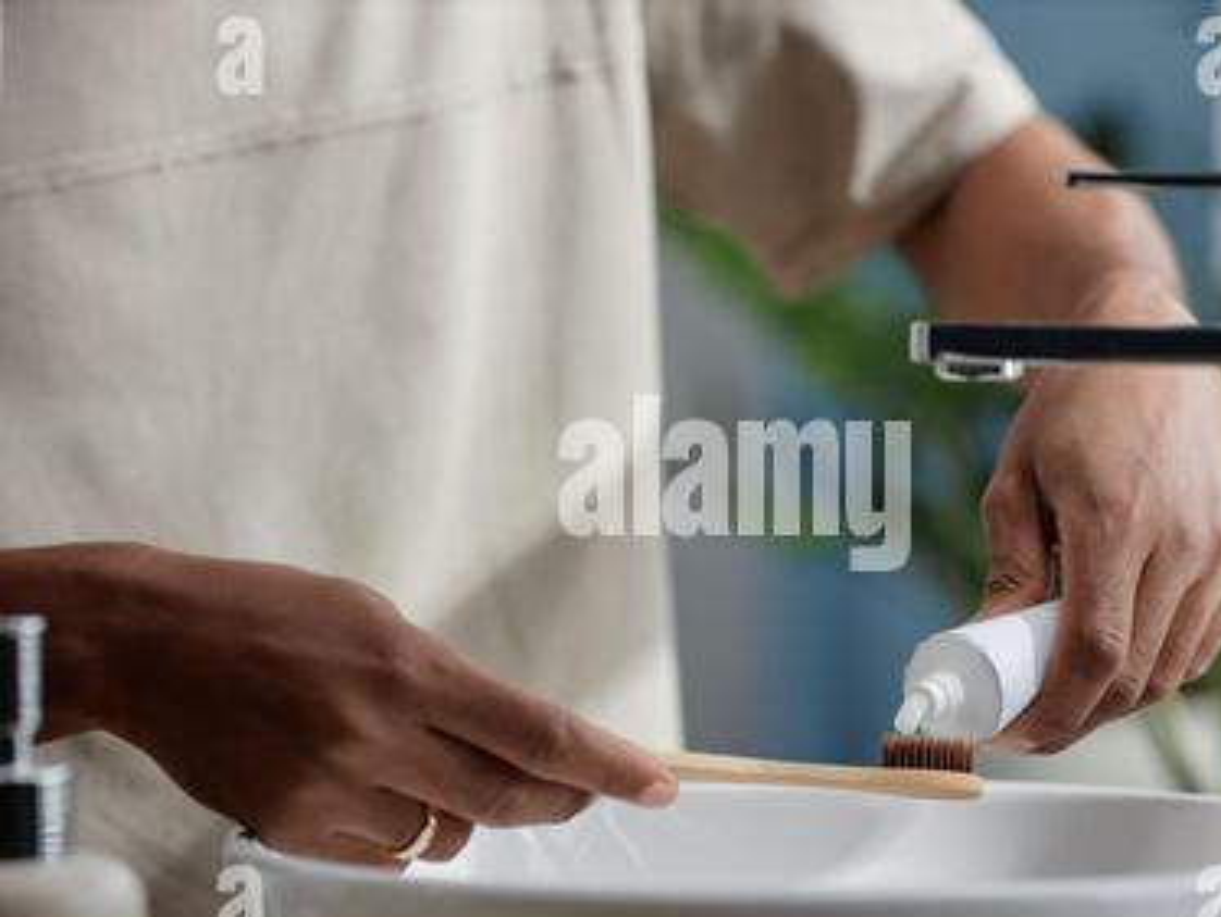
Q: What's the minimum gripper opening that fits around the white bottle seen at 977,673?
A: 0.04 meters
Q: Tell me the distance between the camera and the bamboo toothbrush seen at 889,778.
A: 1.28 meters
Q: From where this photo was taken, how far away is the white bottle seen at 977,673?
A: 1.28 meters
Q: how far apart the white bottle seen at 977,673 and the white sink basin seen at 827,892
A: 0.19 meters
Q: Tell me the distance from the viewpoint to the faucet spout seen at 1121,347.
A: 1.17 meters
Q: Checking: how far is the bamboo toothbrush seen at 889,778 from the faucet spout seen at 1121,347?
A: 0.19 meters
